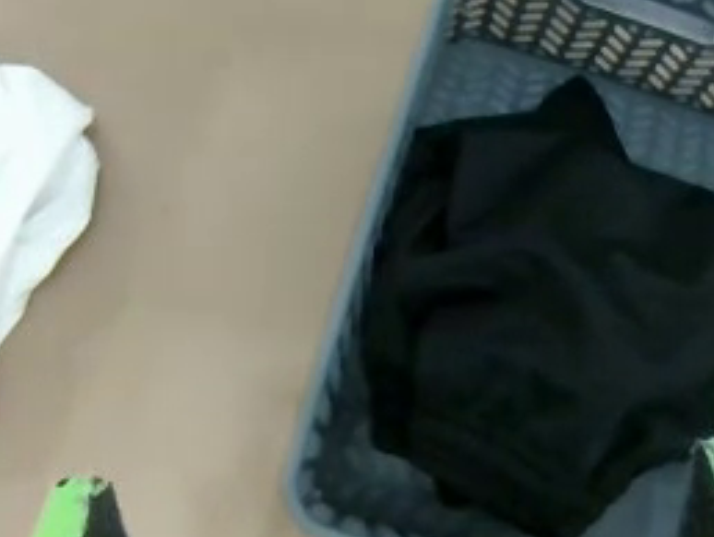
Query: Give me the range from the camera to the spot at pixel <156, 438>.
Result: Around 0.518 m.
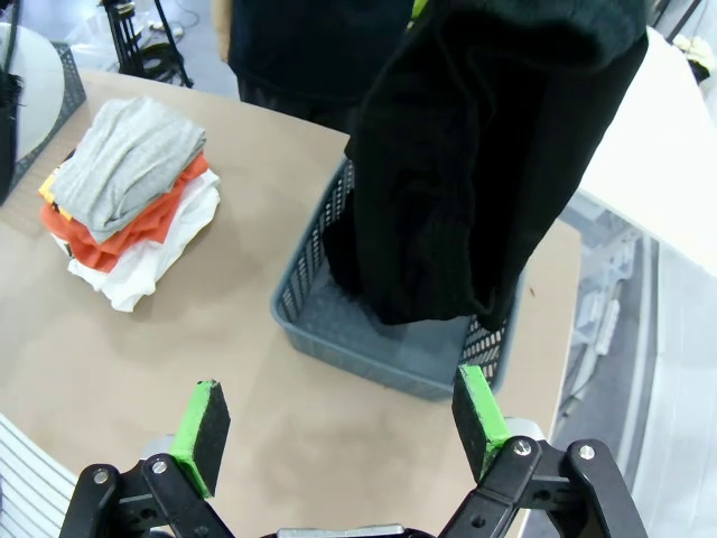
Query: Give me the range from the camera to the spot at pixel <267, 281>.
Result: Around 0.493 m.
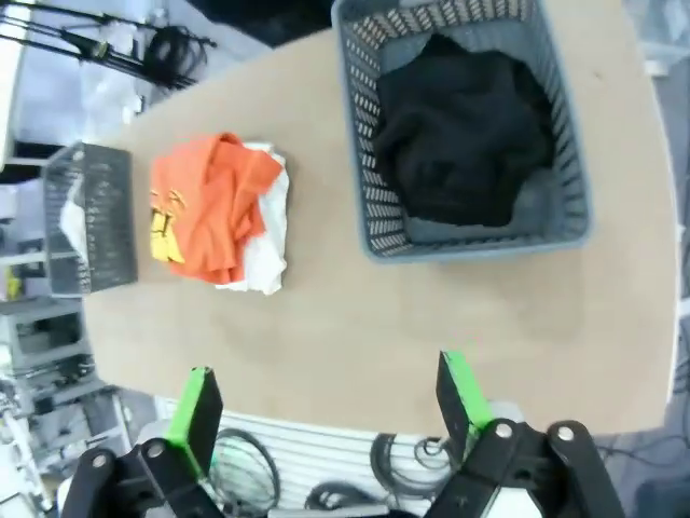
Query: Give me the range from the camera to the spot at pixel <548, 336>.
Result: Around 0.429 m.
